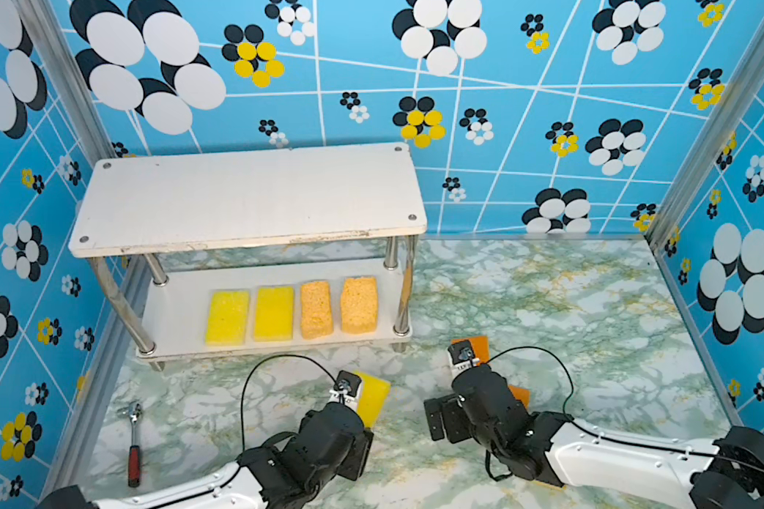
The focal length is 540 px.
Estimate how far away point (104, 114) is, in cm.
103.0
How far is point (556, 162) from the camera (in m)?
1.121
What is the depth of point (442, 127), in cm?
107.2
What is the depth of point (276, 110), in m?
1.029
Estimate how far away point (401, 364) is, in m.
1.033
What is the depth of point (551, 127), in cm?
105.9
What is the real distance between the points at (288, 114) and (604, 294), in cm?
74.1
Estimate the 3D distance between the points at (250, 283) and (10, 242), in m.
0.399
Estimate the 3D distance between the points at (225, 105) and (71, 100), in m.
0.271
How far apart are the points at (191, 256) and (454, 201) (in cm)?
59.9
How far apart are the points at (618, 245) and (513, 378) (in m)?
0.446
